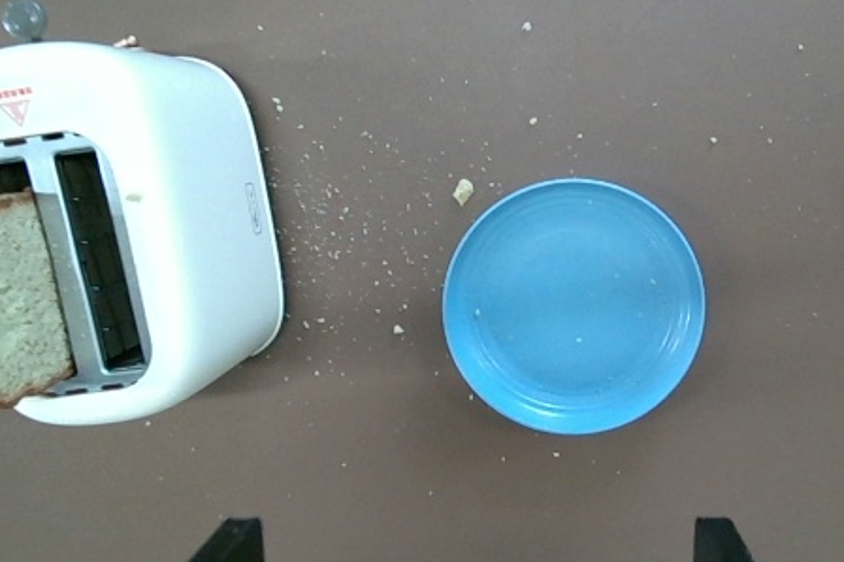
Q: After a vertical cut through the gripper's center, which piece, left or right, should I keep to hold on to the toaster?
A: Left.
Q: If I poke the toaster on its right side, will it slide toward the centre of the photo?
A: No.
